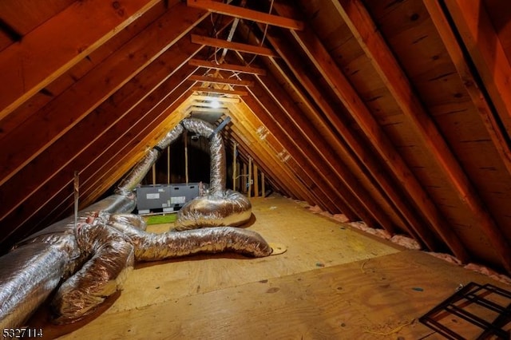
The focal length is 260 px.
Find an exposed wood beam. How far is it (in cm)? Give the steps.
Location: (378, 138)
Edges: (279, 6), (466, 260)
Span in pixels = √((466 − 279)² + (260 − 6)²) = 315 px
Real span ≈ 295.2 cm
Distance = focal length × real span / span in pixels = 260 × 295.2 / 315 = 243.7 cm
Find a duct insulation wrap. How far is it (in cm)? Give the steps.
Location: (193, 242)
Edges: (108, 224), (270, 247)
Span in pixels = √((270 − 108)² + (247 − 224)²) = 164 px
Real span ≈ 190.0 cm
Distance = focal length × real span / span in pixels = 260 × 190.0 / 164 = 301.2 cm
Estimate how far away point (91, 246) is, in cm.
256.2
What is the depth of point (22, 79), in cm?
129.9
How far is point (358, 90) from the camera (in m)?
2.378
